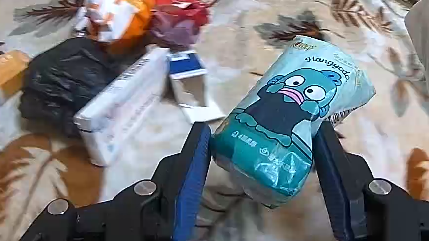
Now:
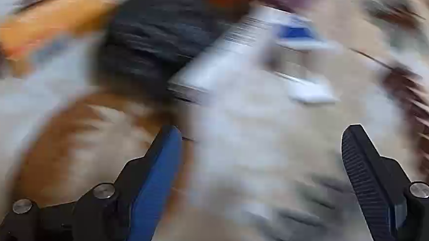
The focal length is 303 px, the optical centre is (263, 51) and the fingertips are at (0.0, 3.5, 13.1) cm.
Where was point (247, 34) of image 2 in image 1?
[134, 72]
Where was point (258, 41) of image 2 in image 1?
[143, 77]
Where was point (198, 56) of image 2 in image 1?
[96, 96]
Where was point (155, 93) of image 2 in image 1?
[67, 130]
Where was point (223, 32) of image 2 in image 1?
[120, 74]
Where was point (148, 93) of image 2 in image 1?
[62, 131]
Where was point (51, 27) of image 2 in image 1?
out of view
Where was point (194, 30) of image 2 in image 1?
[91, 75]
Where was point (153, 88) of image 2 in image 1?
[65, 127]
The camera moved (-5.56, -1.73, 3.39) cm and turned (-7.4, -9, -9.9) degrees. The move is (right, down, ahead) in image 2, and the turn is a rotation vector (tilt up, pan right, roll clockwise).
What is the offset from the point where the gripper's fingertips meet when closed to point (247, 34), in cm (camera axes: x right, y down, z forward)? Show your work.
Match in image 1: (134, 72)
Lens distortion: too large to triangulate
Depth ≈ 21.5 cm
Right of the camera = (x − centre x) × depth / focal length = (247 − 263) × 21.5 / 303 = -1.1 cm
Down from the camera = (y − centre y) × depth / focal length = (34 − 51) × 21.5 / 303 = -1.2 cm
Offset = (right, down, depth) − fingertips = (-1.1, -1.2, 21.5) − (0.0, 3.5, 13.1) = (-1.1, -4.7, 8.4) cm
If I closed now, would that point be between the fingertips? no
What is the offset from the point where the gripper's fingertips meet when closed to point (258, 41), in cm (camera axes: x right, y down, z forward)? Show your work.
Match in image 1: (143, 77)
Lens distortion: too large to triangulate
Depth ≈ 22.0 cm
Right of the camera = (x − centre x) × depth / focal length = (258 − 263) × 22.0 / 303 = -0.4 cm
Down from the camera = (y − centre y) × depth / focal length = (41 − 51) × 22.0 / 303 = -0.7 cm
Offset = (right, down, depth) − fingertips = (-0.4, -0.7, 22.0) − (0.0, 3.5, 13.1) = (-0.4, -4.2, 8.9) cm
If I closed now, would that point be between the fingertips? no
